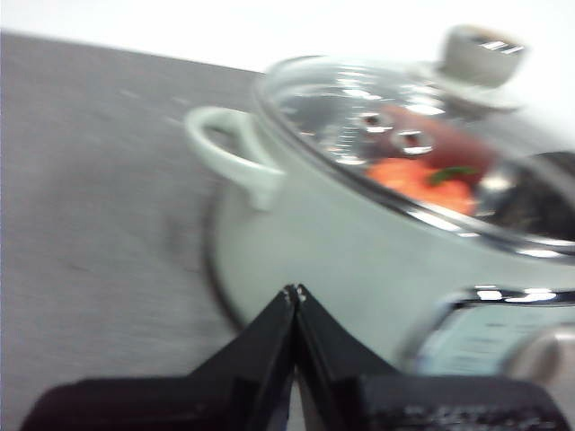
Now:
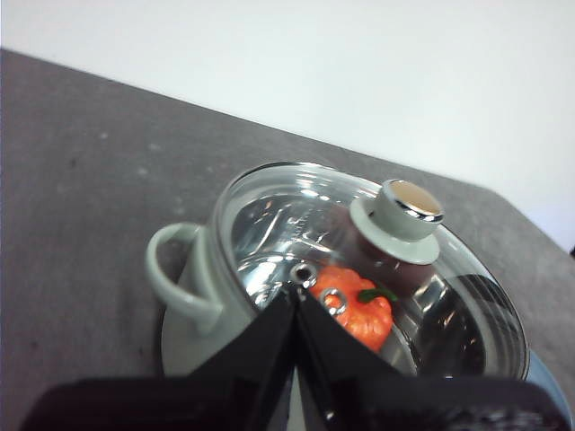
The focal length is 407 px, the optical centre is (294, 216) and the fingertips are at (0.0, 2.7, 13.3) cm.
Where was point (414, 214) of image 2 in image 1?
[494, 48]
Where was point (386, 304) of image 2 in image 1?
[461, 186]
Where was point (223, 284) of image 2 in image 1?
[279, 146]
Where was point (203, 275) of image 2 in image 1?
[254, 147]
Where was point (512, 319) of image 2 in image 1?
out of view
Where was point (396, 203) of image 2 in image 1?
[471, 41]
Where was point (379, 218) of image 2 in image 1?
[453, 68]
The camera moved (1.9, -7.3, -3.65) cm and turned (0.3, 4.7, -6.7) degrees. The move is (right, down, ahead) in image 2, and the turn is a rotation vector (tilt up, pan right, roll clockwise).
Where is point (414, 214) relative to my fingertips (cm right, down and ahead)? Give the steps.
In image 1: (494, 48)
Lens distortion: small
Without the rotation = (494, 48) rotated by (-0.3, -4.7, 6.7) degrees = (471, 78)
Parallax in y = 78 - 214 = -136 px
Pixels from centre = 78 - 216 = -138 px
Depth = (focal length * move down - pixels from centre * move ahead) / parallax = (407 * (-7.3) - (-138) * (-3.65)) / (-136) = (-2971.1 - 503.7) / (-136) = -3474.8 / (-136) = 25.6 cm
Right of the camera = (x - centre x) * depth / focal length = (414 - 294) * 25.6 / 407 = 7.5 cm
Down from the camera = (y - centre y) * depth / focal length = (214 - 216) * 25.6 / 407 = -0.1 cm
Offset = (right, down, depth) - fingertips = (7.5, -0.1, 25.6) - (0.0, 2.7, 13.3) = (7.5, -2.8, 12.3) cm
Would closing now pinch that exact spot? no
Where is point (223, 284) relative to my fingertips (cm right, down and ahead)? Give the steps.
In image 1: (279, 146)
Lens distortion: small
Without the rotation = (279, 146) rotated by (-0.3, -4.7, 6.7) degrees = (254, 145)
Parallax in y = 145 - 284 = -139 px
Pixels from centre = 145 - 216 = -71 px
Depth = (focal length * move down - pixels from centre * move ahead) / parallax = (407 * (-7.3) - (-71) * (-3.65)) / (-139) = (-2971.1 - 259.15) / (-139) = -3230.25 / (-139) = 23.2 cm
Right of the camera = (x - centre x) * depth / focal length = (223 - 294) * 23.2 / 407 = -4.0 cm
Down from the camera = (y - centre y) * depth / focal length = (284 - 216) * 23.2 / 407 = 3.9 cm
Offset = (right, down, depth) - fingertips = (-4.0, 3.9, 23.2) - (0.0, 2.7, 13.3) = (-4.0, 1.2, 9.9) cm
Would closing now pinch that exact spot? no
